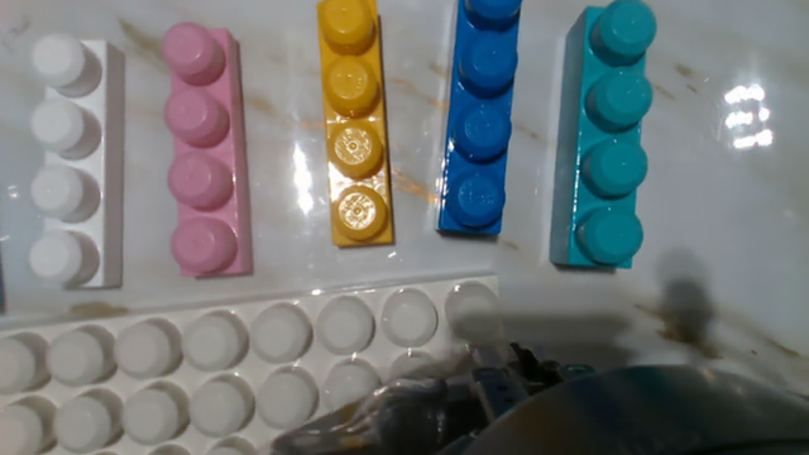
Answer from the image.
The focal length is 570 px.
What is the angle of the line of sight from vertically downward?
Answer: ~2 degrees
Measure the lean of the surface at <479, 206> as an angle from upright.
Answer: ~87 degrees
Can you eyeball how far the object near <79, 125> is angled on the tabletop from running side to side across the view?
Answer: ~89 degrees
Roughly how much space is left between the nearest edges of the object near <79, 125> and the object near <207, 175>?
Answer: ~3 cm
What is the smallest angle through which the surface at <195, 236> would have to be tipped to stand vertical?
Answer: ~86 degrees
